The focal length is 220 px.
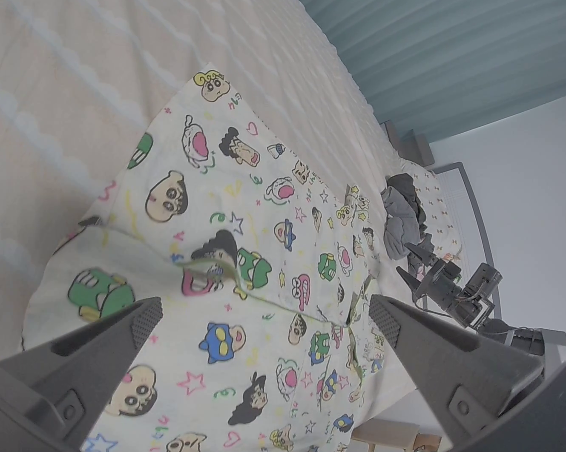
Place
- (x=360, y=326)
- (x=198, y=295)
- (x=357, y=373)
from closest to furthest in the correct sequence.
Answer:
(x=198, y=295), (x=357, y=373), (x=360, y=326)

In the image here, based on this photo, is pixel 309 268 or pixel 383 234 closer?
pixel 309 268

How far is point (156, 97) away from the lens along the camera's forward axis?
182 millimetres

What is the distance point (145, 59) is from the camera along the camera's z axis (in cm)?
17.2

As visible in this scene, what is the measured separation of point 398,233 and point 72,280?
0.814m

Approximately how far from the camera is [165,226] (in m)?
0.175

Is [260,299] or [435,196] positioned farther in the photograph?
[435,196]

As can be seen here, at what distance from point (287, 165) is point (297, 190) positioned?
4.3 cm

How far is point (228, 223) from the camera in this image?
0.231m

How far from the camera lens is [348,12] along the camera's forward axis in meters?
0.875

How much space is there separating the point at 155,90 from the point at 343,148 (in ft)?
1.674

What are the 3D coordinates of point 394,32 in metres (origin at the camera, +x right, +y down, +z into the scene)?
(0.703, -1.115, 0.935)

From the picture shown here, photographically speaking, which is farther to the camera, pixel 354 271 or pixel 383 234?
pixel 383 234

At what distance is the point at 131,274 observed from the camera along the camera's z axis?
0.148 metres

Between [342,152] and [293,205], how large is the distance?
1.044 feet

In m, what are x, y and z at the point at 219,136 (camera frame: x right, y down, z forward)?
(-0.076, -0.106, 0.241)

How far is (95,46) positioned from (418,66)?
66.83 inches

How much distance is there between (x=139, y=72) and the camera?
0.545ft

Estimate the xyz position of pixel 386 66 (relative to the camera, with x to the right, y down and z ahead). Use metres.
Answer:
(0.713, -1.018, 1.146)

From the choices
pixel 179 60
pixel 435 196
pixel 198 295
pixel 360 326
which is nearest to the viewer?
pixel 198 295

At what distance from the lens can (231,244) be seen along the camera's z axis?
22.2cm

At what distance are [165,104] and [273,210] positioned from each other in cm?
18.5

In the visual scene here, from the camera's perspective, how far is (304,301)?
0.314 meters
